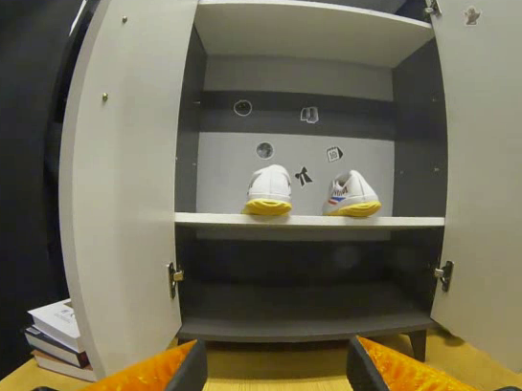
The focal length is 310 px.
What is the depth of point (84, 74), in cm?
17.3
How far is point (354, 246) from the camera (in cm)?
70.2
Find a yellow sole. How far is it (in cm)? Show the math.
Pixel: (260, 206)
Endpoints: (244, 206), (291, 206)
Apparent size = 291 - 244 = 47 px
Physical size ~ 6.5 cm
Depth = focal length * physical size / apparent size = 310 * 6.5 / 47 = 42.9 cm
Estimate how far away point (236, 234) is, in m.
0.674
